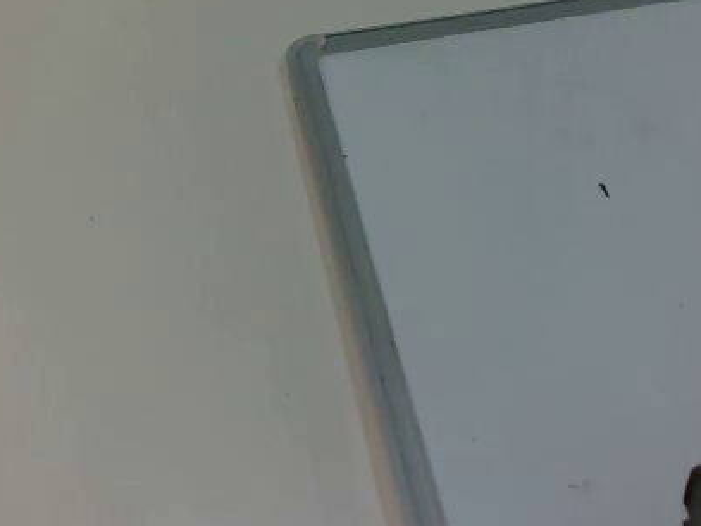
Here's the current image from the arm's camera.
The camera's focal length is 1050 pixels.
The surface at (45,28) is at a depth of 24 in.
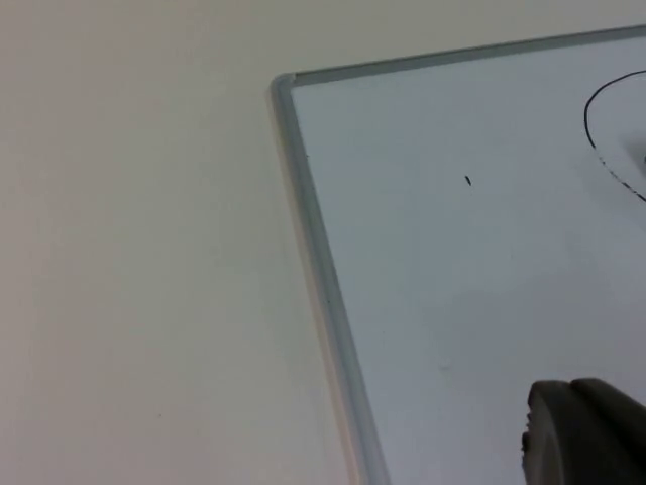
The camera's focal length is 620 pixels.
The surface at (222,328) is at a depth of 16 in.
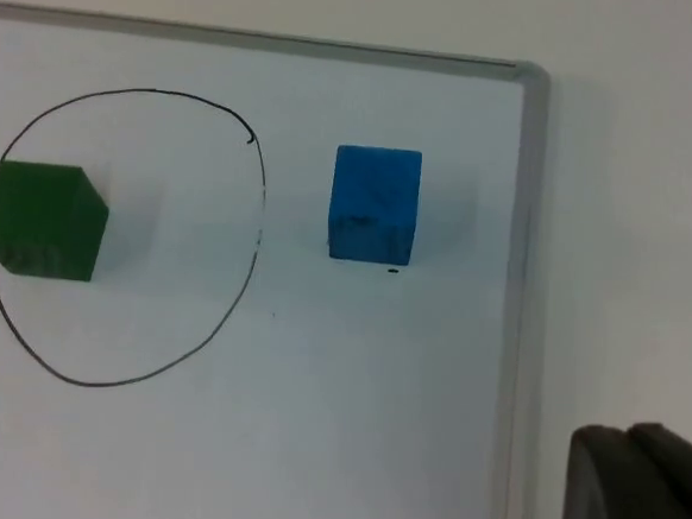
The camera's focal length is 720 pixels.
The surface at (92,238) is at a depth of 17 in.
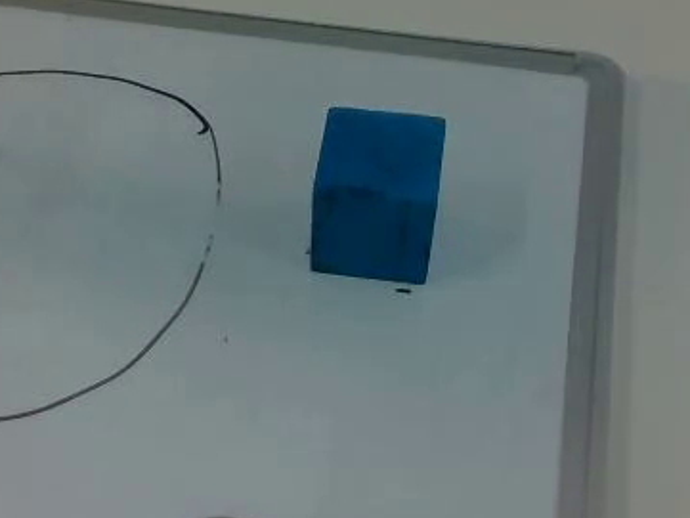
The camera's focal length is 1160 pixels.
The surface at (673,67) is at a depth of 23 in.
